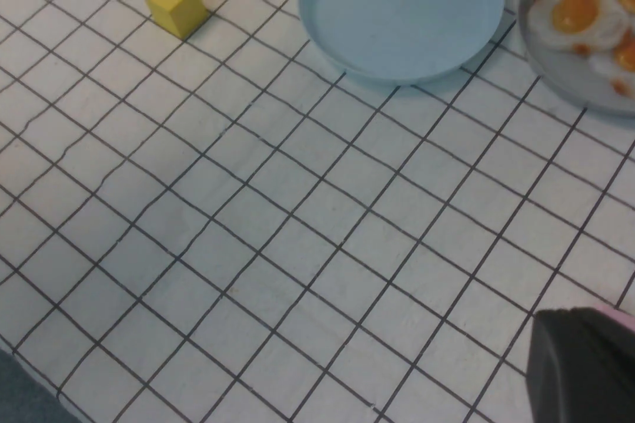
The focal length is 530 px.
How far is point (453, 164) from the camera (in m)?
0.443
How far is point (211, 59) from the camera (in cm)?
49.5
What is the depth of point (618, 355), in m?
0.091
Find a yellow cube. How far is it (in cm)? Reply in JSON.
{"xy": [177, 21], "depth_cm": 48.8}
